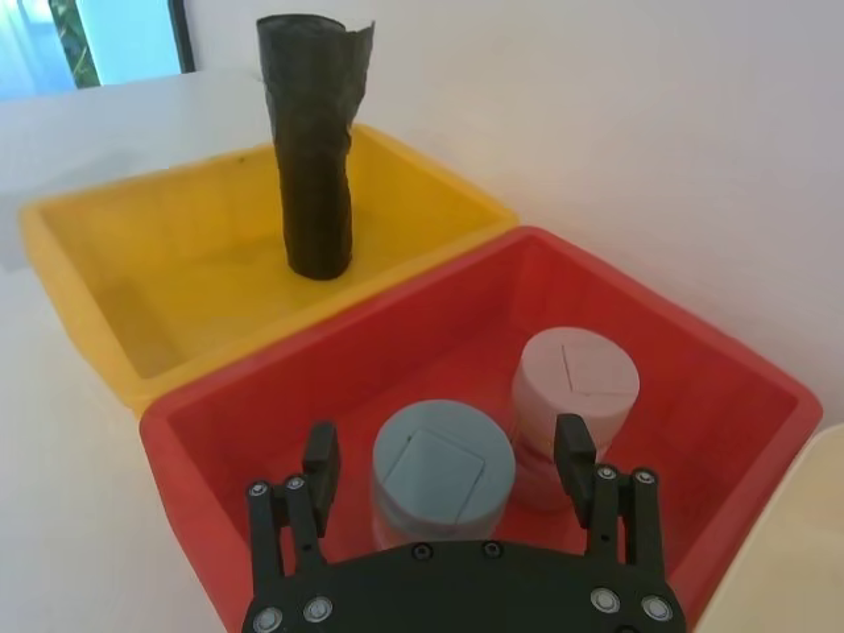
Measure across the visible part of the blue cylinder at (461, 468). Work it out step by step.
Actual size ~ 4.9 cm
Endpoints: (373, 473), (514, 466)
Size in the image = sqrt((514 - 373)**2 + (473 - 466)**2) = 141 px
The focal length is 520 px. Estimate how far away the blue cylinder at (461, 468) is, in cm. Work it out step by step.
Depth = focal length * actual size / size in the image = 520 * 4.9 / 141 = 18.1 cm
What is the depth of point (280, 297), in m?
0.355
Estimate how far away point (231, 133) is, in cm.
53.7
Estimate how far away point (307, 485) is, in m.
0.145
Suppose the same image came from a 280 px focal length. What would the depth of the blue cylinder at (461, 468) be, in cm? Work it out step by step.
Depth = focal length * actual size / size in the image = 280 * 4.9 / 141 = 9.7 cm
